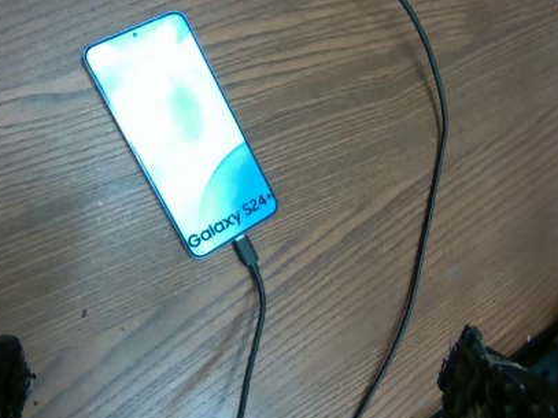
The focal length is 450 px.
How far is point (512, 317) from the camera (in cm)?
43.3
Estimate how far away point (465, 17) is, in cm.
40.6
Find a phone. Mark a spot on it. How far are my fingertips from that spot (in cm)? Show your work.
Where the fingertips would meet: pixel (239, 361), depth ≈ 9.5 cm
Phone: pixel (147, 65), depth ≈ 29.4 cm
Ahead = object depth − fingertip depth = 29.4 − 9.5 = 19.9 cm
Right of the fingertips ≈ -6.3 cm
Down from the fingertips ≈ -12.5 cm
Distance = √(ahead² + right² + down²) = √(19.9² + (-6.3)² + (-12.5)²) = 24.3 cm
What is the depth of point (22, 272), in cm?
27.5
